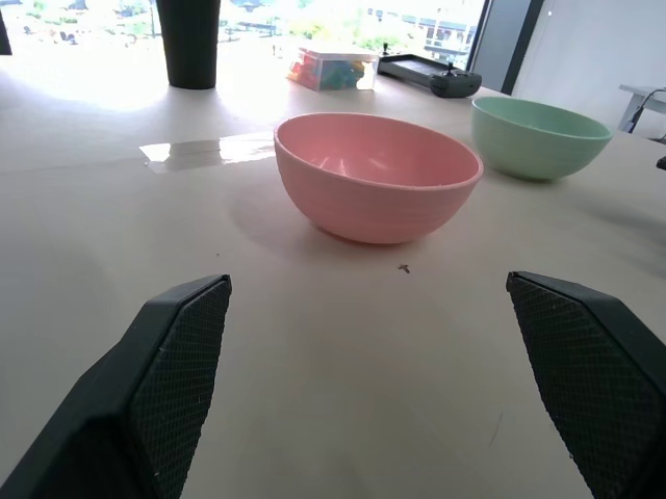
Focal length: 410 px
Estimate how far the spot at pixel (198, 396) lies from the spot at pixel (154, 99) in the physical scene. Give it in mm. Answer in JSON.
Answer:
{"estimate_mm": 461}
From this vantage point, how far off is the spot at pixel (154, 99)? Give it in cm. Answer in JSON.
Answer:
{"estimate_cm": 45.5}
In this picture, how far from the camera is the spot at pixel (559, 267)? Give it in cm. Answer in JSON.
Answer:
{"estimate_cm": 26.1}
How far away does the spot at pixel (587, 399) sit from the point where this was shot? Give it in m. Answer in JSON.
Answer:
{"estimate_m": 0.072}
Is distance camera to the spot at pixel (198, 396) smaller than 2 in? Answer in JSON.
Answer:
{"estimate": false}
